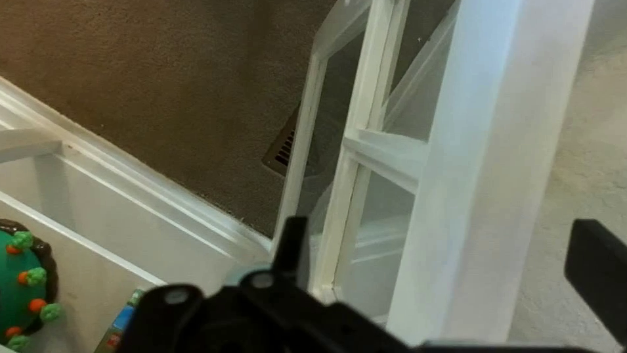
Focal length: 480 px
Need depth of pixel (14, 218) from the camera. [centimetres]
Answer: 68.6
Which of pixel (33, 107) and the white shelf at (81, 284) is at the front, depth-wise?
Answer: white shelf at (81, 284)
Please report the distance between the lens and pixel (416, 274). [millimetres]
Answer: 186
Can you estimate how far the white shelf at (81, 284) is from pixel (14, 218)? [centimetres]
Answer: 12.6
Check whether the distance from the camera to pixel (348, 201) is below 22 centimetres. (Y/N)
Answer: N
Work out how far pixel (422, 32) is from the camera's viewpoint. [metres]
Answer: 0.359
